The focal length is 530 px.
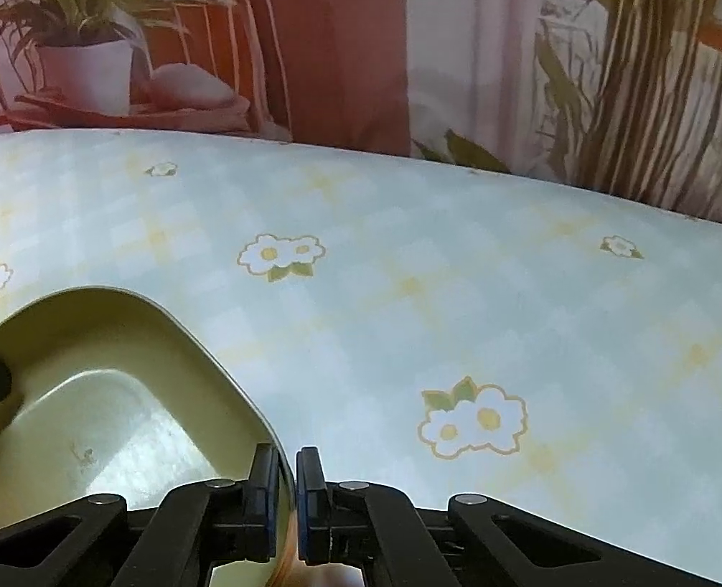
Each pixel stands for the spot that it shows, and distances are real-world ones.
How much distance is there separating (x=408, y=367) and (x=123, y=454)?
0.412ft

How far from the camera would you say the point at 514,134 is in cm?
39.0

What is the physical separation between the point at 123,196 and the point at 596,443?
1.058 feet

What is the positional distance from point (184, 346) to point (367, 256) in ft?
0.455

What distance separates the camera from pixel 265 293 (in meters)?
0.269

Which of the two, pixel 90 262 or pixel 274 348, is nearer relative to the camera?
pixel 274 348

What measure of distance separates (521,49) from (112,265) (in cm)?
30.6

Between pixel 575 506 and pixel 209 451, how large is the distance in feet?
0.456

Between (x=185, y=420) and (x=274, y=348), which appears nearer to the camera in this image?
(x=185, y=420)

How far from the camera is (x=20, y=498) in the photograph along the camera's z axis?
154 millimetres

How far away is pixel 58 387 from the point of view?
6.92 inches

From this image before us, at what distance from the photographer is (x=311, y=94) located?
17.03 inches

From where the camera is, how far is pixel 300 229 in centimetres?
30.5

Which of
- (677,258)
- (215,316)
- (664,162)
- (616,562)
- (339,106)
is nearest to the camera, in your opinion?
(616,562)

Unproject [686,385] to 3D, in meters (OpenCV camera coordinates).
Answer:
(0.157, 0.040, 0.219)

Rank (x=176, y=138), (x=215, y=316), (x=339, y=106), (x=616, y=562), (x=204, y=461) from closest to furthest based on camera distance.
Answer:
(x=616, y=562), (x=204, y=461), (x=215, y=316), (x=176, y=138), (x=339, y=106)

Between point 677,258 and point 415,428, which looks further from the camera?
point 677,258

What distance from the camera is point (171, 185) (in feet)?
1.134

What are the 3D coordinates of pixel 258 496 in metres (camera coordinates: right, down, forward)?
(-0.019, 0.039, 0.096)

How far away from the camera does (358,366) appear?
236mm

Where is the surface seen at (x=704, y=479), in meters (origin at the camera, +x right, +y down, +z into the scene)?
(0.151, 0.074, 0.185)

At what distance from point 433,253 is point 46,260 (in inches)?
9.35

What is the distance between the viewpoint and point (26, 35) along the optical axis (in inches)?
17.86
